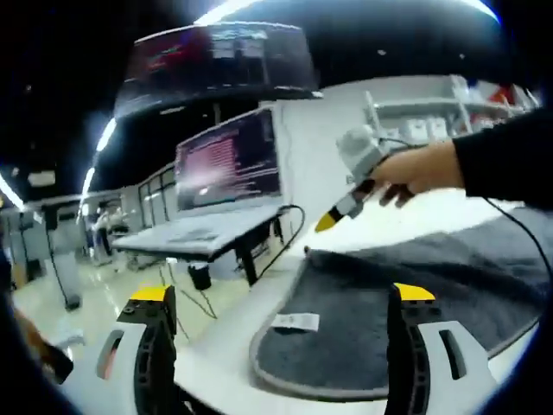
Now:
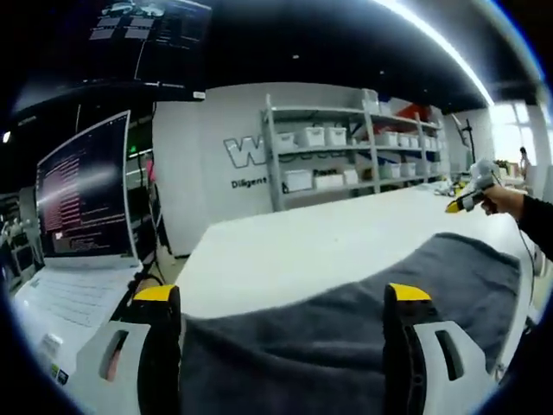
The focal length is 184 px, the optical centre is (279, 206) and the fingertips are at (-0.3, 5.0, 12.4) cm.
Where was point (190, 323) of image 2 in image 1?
[315, 252]
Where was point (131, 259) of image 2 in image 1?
[279, 198]
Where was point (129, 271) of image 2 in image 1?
[276, 205]
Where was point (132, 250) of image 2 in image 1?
[281, 191]
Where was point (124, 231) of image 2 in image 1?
[276, 179]
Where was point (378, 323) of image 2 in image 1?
[458, 253]
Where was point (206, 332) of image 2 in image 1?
[329, 254]
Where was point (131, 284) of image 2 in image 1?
[280, 209]
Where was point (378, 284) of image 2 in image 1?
[462, 233]
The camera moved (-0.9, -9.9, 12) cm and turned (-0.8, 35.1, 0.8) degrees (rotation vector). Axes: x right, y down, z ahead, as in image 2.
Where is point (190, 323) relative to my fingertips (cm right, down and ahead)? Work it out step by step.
Match in image 1: (315, 252)
Lens distortion: too large to triangulate
Depth ≈ 22.8 cm
Right of the camera ≈ -14.5 cm
Down from the camera ≈ 19.0 cm
From the fingertips = (right, down, depth) - fingertips = (-14.5, 19.0, 22.8) - (-0.3, 5.0, 12.4) = (-14.2, 14.0, 10.4) cm
Is that point where the fingertips would close? no
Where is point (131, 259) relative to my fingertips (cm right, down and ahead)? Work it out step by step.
Match in image 1: (279, 198)
Lens distortion: too large to triangulate
Depth ≈ 19.2 cm
Right of the camera ≈ -21.3 cm
Down from the camera ≈ 7.6 cm
From the fingertips = (right, down, depth) - fingertips = (-21.3, 7.6, 19.2) - (-0.3, 5.0, 12.4) = (-21.0, 2.6, 6.8) cm
Is that point where the fingertips would close? no
